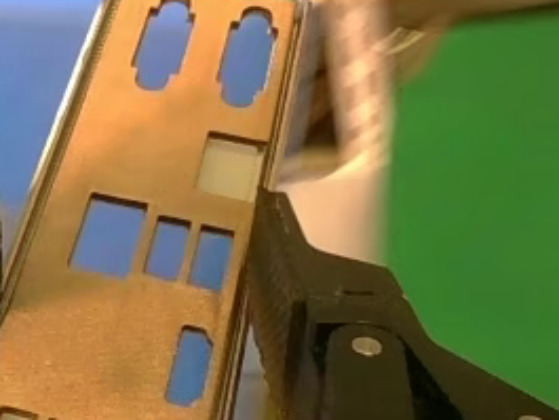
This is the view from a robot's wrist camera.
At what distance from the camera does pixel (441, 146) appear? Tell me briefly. Around 77.7 centimetres.
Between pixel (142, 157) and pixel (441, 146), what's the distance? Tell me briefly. 61.7 centimetres or so.
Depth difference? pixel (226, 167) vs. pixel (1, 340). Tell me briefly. Something like 2.6 centimetres.
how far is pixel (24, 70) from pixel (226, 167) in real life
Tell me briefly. approx 23.5 centimetres
